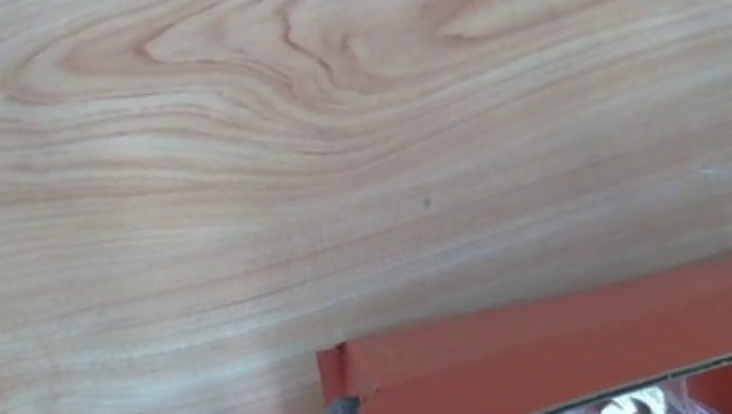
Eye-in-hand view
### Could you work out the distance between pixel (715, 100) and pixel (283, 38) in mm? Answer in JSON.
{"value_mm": 127}

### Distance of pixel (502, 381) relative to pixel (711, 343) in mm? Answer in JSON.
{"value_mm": 29}

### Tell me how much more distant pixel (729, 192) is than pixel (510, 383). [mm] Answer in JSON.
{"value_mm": 135}

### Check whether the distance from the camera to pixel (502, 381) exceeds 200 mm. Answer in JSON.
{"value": false}

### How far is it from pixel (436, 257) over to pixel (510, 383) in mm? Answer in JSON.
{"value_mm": 126}

